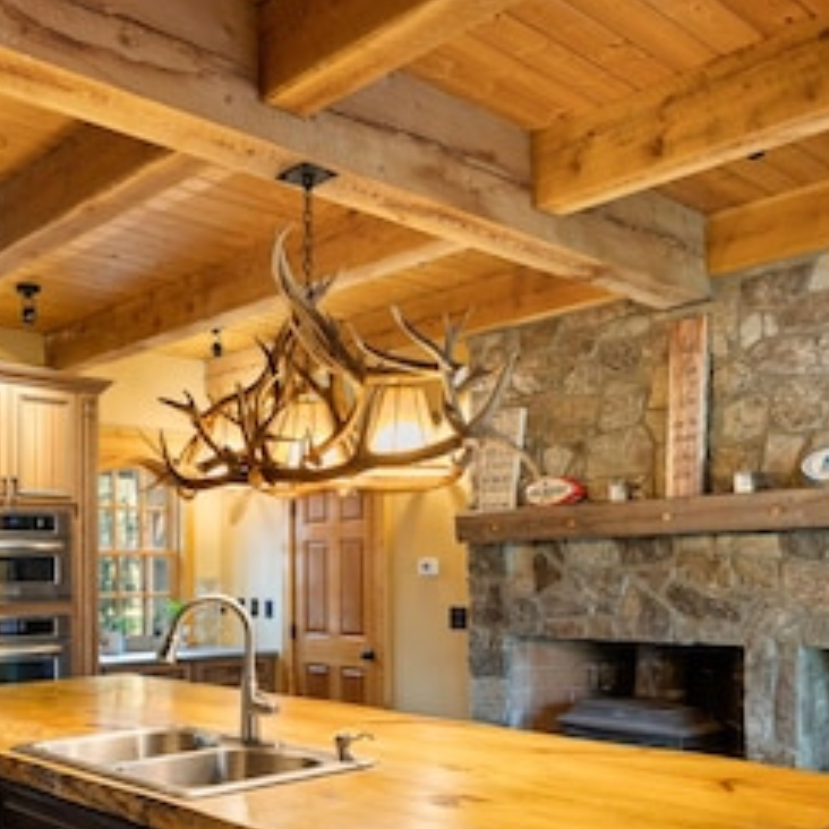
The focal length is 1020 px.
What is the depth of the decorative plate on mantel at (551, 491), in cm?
458.0
